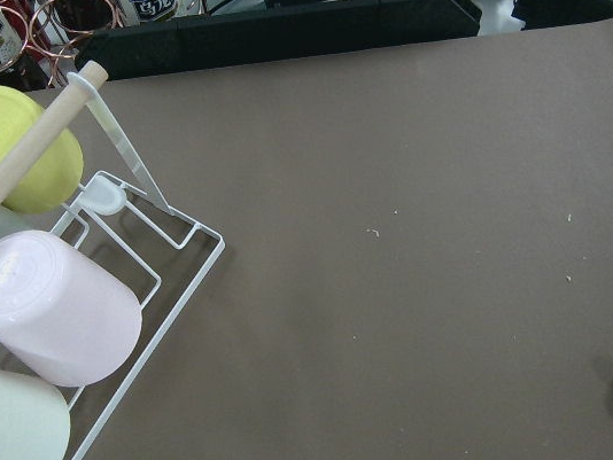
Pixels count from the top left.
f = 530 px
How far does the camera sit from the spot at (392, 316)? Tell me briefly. Around 42.3 centimetres.
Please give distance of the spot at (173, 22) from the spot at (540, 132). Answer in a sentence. They're about 34.4 centimetres apart.
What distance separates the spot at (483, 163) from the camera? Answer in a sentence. I'd say 47.7 centimetres.
